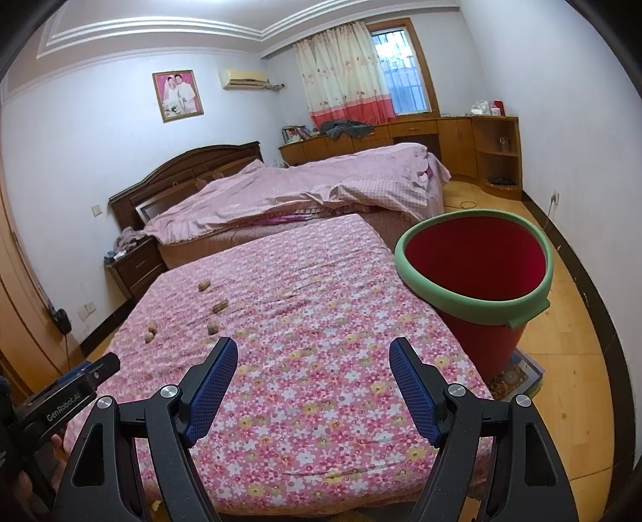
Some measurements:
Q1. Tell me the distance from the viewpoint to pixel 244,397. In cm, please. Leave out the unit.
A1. 21.7

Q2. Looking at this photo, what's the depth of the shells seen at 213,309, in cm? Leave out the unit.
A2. 35.9

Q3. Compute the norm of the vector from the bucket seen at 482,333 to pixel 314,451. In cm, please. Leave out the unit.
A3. 22.8

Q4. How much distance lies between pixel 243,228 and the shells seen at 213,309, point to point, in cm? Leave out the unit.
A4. 88.7

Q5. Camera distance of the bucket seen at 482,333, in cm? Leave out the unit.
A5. 24.3

